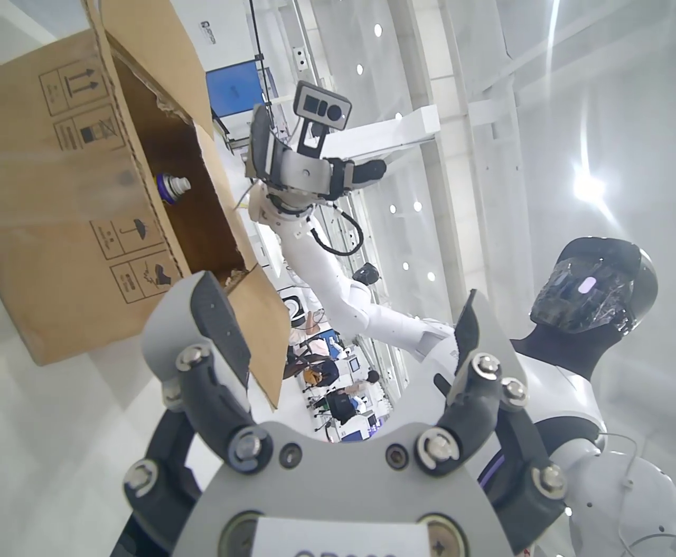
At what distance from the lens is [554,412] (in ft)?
1.150

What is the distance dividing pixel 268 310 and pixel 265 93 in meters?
4.685

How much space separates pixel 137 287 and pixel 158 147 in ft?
0.933

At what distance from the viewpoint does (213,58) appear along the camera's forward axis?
296.1cm

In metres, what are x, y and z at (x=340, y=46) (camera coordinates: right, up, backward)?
(-0.114, 5.101, -5.301)

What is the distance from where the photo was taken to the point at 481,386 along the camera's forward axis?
70 millimetres

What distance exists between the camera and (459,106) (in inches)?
177.79

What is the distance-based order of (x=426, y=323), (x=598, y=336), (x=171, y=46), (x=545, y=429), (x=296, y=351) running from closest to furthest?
(x=171, y=46)
(x=545, y=429)
(x=598, y=336)
(x=426, y=323)
(x=296, y=351)

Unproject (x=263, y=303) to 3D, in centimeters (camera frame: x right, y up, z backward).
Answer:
(-12.2, -3.9, -38.0)

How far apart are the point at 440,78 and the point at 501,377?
18.981ft

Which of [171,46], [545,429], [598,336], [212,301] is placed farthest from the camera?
[598,336]

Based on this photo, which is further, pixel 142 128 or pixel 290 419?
pixel 290 419

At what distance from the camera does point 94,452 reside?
0.709ft

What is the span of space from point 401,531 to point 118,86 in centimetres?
28.0

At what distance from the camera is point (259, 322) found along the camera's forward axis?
320mm

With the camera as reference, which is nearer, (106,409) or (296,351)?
(106,409)

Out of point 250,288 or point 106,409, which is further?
point 250,288

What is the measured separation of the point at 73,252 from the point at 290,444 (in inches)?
8.87

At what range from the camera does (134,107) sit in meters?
0.277

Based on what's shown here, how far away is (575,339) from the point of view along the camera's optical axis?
0.434m

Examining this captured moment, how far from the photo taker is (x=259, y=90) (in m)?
3.784

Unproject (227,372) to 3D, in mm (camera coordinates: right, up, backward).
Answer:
(-37, -30, -79)

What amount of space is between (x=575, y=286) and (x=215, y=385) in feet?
1.996
